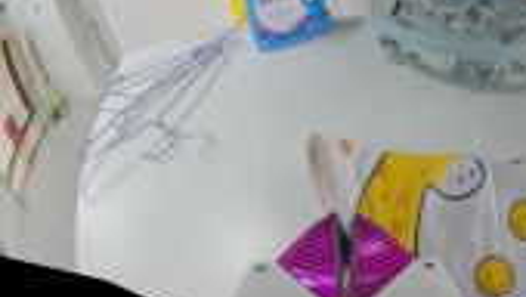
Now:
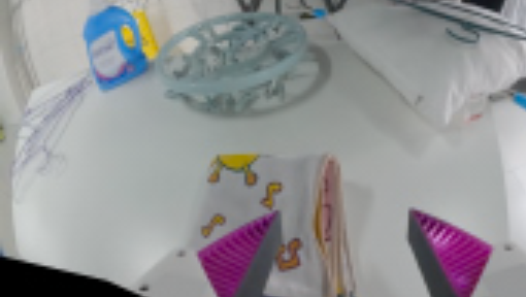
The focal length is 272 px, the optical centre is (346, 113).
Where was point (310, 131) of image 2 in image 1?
out of view
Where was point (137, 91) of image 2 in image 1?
[331, 51]
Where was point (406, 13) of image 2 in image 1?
out of view
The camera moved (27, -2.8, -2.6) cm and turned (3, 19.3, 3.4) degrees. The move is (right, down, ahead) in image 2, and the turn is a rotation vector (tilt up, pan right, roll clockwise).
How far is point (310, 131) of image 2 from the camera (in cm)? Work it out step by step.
Same point in image 1: out of view, so can't triangulate
Depth ≈ 42.6 cm
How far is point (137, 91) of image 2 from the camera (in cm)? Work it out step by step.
Same point in image 1: (331, 51)
Lens distortion: too large to triangulate
Depth ≈ 45.3 cm
